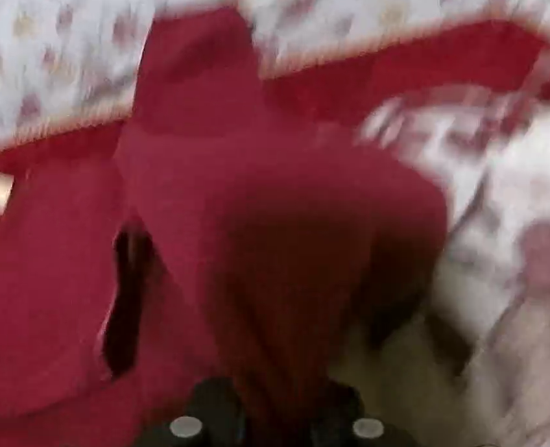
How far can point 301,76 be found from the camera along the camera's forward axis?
30.2cm

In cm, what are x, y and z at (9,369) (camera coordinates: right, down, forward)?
(-10.8, 5.8, 12.7)

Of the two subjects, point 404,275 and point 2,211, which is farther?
point 2,211

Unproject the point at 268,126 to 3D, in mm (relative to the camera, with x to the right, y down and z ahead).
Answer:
(-5, -65, 263)

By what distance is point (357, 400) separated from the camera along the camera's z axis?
8.8cm

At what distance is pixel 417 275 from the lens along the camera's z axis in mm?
145

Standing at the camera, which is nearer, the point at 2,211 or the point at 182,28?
the point at 2,211

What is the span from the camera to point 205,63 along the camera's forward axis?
0.290 metres

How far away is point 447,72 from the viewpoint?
0.260 meters

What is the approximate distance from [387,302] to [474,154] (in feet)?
0.365

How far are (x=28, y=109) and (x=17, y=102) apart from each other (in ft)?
0.049

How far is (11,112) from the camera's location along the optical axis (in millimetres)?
303

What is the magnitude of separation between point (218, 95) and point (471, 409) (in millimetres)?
261

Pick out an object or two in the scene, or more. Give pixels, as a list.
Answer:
- red garment [275,195]

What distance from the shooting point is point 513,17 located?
26.0 cm

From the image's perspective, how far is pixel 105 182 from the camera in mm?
204

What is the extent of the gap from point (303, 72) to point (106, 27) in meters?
0.171

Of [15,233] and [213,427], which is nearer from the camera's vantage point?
[213,427]
